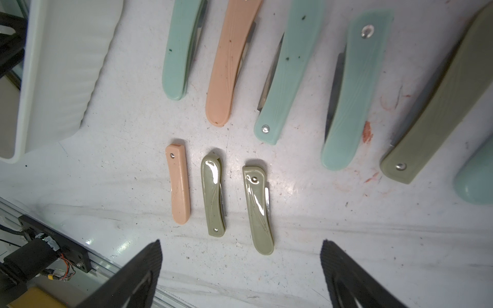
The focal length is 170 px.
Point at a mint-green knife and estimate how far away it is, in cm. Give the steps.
Location: (189, 10)
Opposite edges: (166, 44), (195, 51)
Size in pixels = √((195 − 166)² + (51 − 44)²) = 30 px
True size ≈ 2.3 cm
Distance from the camera = focal length × true size / size in pixels = 170 × 2.3 / 30 = 13.0 cm
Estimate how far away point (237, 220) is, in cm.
19.8
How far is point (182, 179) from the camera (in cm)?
18.8
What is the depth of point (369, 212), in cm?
14.7
